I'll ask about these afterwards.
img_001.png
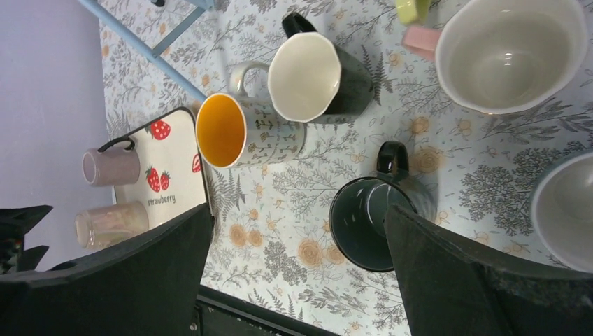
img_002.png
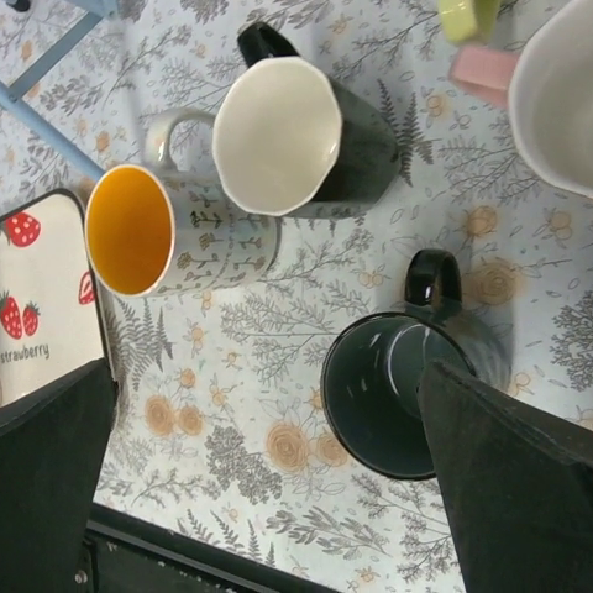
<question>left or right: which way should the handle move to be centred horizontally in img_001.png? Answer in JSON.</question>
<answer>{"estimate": "left"}</answer>
